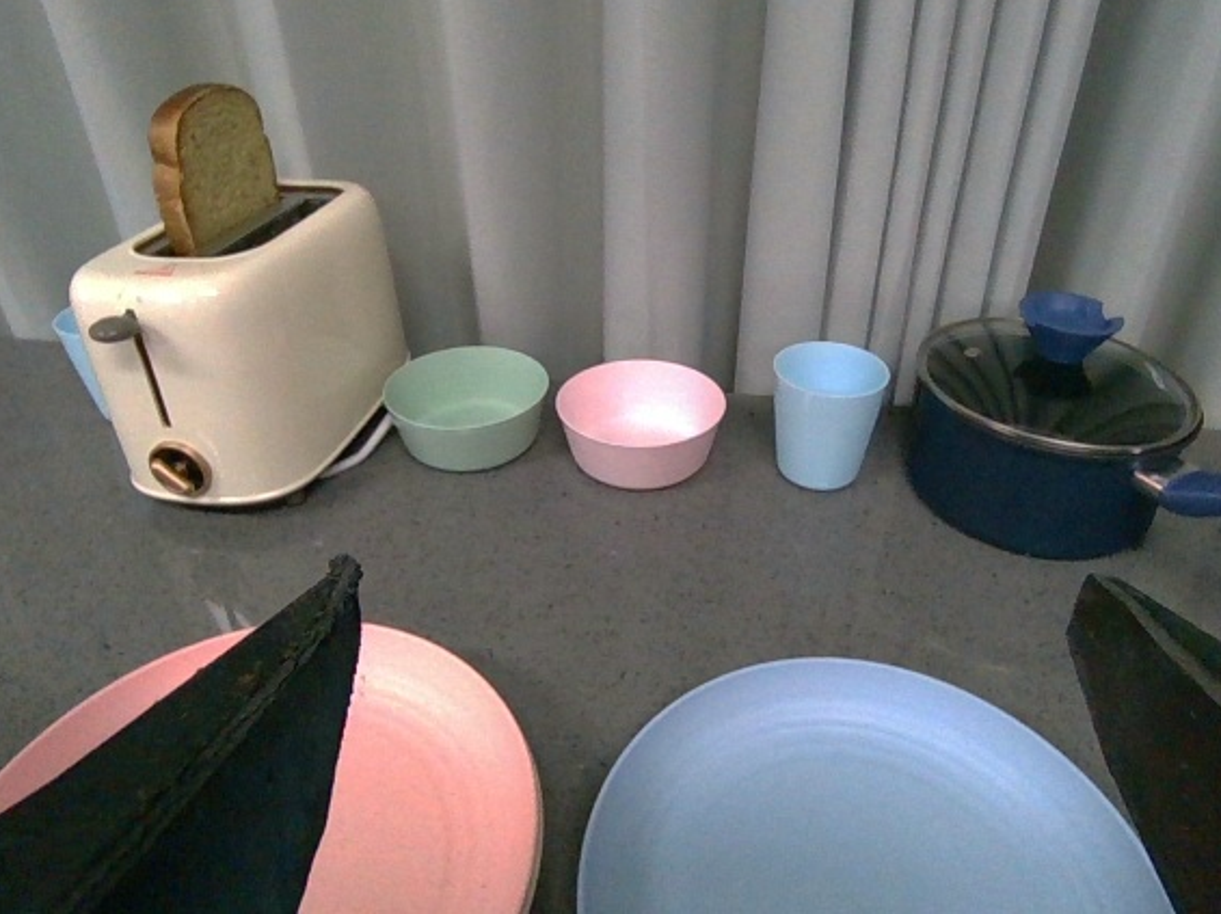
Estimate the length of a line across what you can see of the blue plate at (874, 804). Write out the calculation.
Physical span ≈ 20.8 cm
Edges: (604, 785), (1094, 785)
Span in pixels = 1094 − 604 = 490 px
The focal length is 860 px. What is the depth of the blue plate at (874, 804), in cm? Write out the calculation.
Distance = focal length × physical span ÷ span in pixels = 860 × 20.8 ÷ 490 = 36.5 cm
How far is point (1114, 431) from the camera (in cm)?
48.5
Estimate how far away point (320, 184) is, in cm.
62.9
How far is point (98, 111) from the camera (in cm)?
61.5
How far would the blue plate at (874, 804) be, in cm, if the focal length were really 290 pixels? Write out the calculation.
Distance = focal length × physical span ÷ span in pixels = 290 × 20.8 ÷ 490 = 12.3 cm
